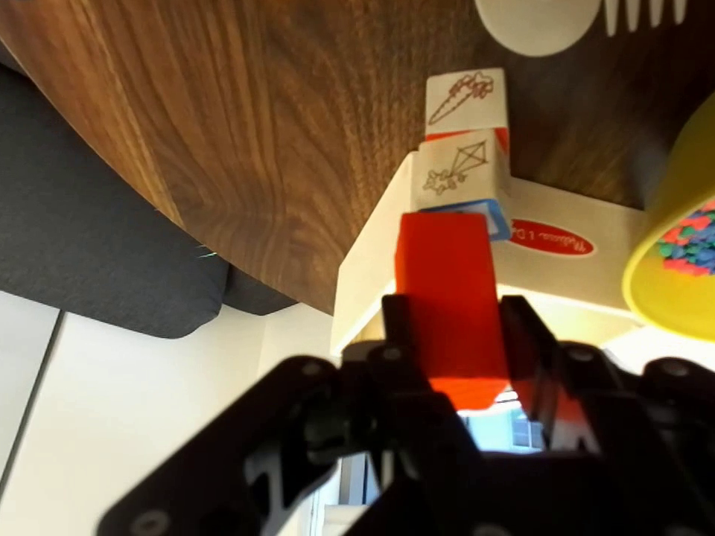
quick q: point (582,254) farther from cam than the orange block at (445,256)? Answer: Yep.
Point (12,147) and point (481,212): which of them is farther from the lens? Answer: Point (12,147).
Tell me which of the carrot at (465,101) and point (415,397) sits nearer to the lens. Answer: Point (415,397).
